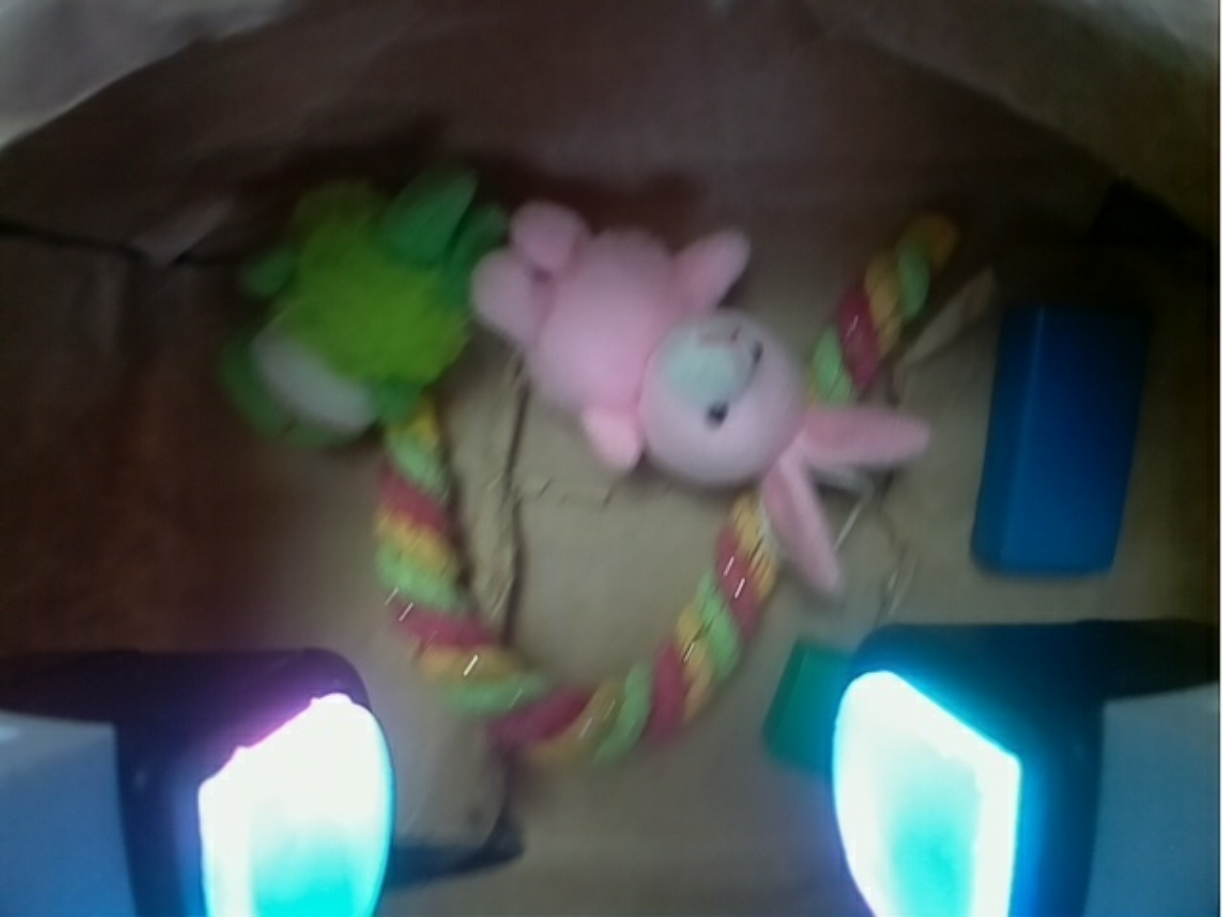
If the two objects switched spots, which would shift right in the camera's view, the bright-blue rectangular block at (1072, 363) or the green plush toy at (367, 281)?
the green plush toy
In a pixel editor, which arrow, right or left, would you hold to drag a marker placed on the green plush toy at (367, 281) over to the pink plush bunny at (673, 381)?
right
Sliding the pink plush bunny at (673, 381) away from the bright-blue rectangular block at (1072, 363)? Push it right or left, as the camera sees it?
left
